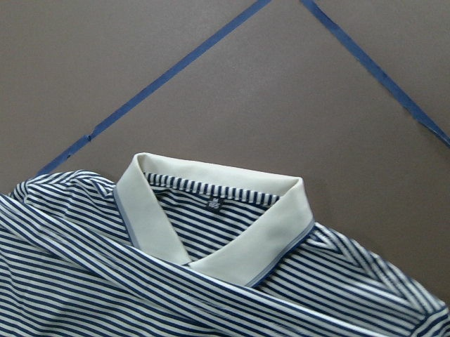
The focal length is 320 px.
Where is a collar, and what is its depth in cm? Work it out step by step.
Location: (247, 258)
Opposite edges: (118, 207), (304, 236)
Span in pixels = √((304 - 118)² + (236 - 207)²) = 188 px
Physical span ≈ 17.6 cm
Depth = focal length × physical span / span in pixels = 320 × 17.6 / 188 = 30.0 cm
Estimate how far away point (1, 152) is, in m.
0.367
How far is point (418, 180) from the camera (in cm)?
28.2
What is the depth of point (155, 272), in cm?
28.5
